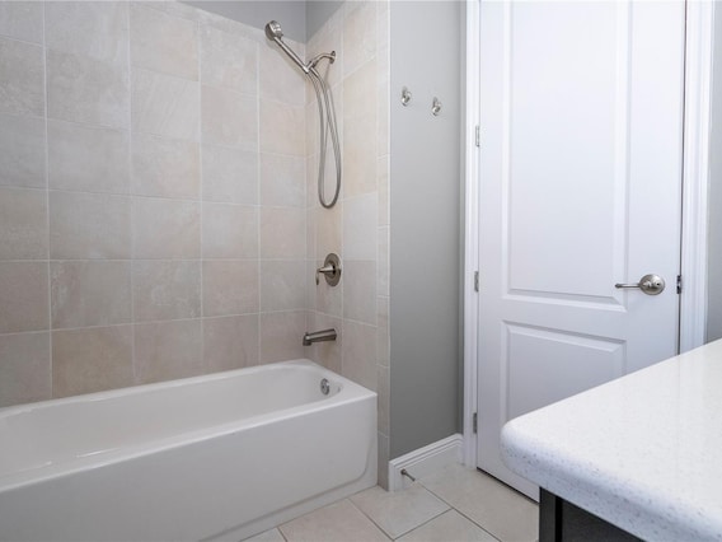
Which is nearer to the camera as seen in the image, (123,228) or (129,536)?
(129,536)

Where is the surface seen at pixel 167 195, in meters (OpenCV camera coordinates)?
(-0.91, -0.36, 1.78)

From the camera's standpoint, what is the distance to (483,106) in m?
1.68

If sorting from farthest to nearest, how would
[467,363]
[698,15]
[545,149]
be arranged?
[467,363], [545,149], [698,15]

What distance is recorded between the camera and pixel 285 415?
1423mm

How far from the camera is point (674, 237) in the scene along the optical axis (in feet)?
3.76

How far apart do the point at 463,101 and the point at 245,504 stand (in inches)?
75.1

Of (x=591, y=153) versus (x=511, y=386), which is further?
(x=511, y=386)

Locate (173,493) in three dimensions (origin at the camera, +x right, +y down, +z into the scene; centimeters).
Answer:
(-60, 71, 120)

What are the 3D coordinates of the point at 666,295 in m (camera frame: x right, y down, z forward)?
(0.96, 0.08, 1.17)

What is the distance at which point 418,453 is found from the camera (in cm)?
172

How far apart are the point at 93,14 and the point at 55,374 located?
60.5 inches

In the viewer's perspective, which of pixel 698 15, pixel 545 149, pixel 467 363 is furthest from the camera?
pixel 467 363

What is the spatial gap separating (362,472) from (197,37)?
2173mm

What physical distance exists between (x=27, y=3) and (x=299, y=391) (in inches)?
80.9

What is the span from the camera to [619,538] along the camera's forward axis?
0.34 meters

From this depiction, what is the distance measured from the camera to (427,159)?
1.71 metres

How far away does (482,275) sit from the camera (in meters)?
1.71

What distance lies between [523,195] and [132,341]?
6.05 feet

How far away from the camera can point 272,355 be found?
6.89ft

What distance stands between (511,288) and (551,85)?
0.81 meters

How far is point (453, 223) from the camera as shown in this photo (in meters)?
1.80

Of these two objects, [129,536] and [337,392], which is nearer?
[129,536]
